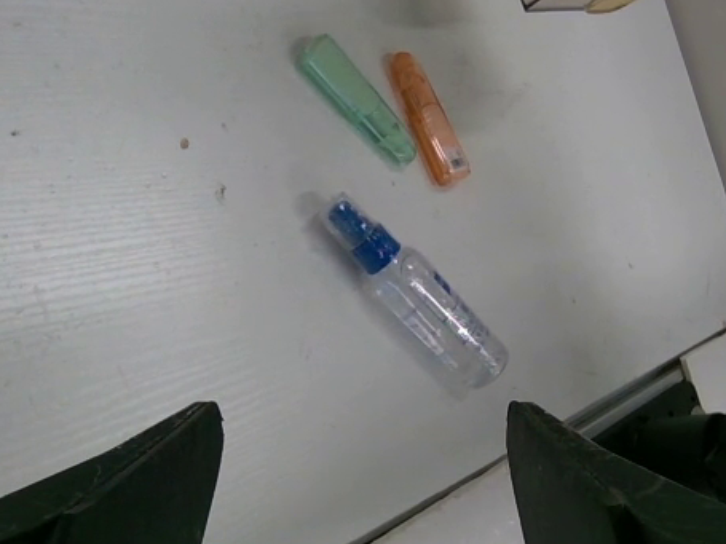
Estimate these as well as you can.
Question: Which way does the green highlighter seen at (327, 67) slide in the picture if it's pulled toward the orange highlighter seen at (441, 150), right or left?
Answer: Right.

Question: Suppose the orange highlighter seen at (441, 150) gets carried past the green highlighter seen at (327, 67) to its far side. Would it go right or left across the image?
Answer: Left.

